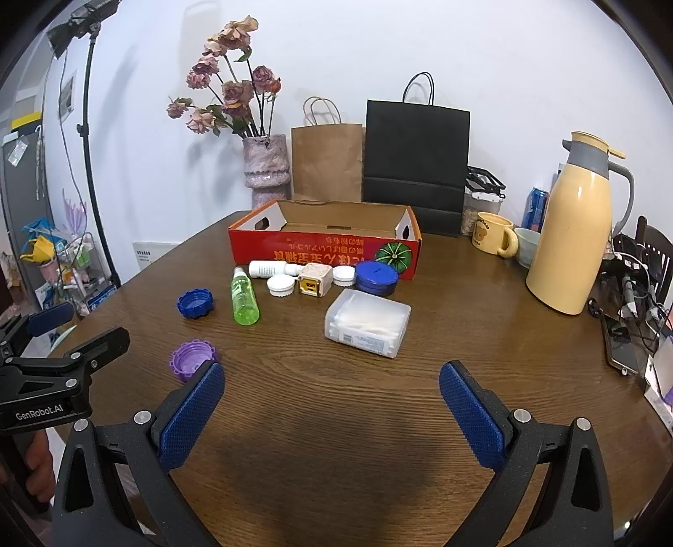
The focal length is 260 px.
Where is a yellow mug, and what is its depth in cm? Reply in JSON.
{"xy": [494, 232], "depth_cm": 49.2}
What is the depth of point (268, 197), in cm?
67.6
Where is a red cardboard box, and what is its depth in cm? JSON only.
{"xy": [342, 240], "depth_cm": 39.6}
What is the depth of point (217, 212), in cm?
85.9
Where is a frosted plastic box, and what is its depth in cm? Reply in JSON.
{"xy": [365, 322], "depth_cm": 26.7}
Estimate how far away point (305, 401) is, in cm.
22.5
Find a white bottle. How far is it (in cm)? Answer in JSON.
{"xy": [260, 268], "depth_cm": 40.1}
